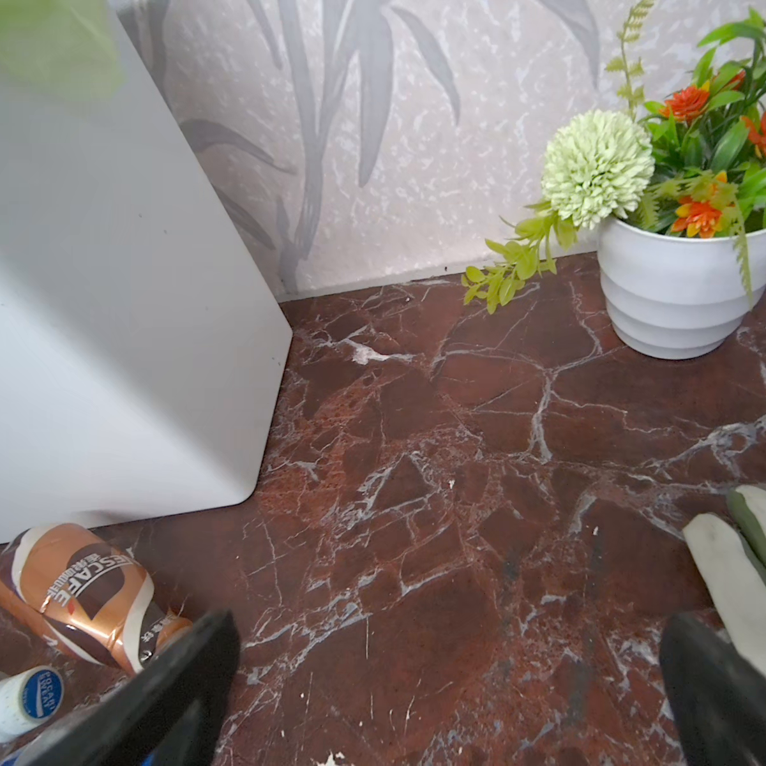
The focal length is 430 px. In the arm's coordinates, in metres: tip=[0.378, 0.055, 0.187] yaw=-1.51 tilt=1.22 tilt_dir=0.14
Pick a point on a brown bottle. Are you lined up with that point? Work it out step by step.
Brown bottle: pixel (69, 583)
Going straight down, the gripper lands at: (515, 734)
Offset right in the image ≈ -0.264 m
Offset up in the image ≈ 0.073 m
Image right, in the arm's axes = (cos(yaw), sin(yaw)) = (cos(-1.51), sin(-1.51)) = (0.061, -0.998)
Image up, in the arm's axes = (-sin(yaw), cos(yaw)) = (0.998, 0.061)
Move = offset right · image right + offset up · image up = -0.264 · (0.061, -0.998) + 0.073 · (0.998, 0.061) = (0.057, 0.268) m
Target = tip + move = (0.378, 0.055) + (0.057, 0.268) = (0.435, 0.323) m
Length of the move = √(0.057² + 0.268²) = 0.274 m
Lined up (within 0.02 m)? 0.274 ≥ 0.02, so no
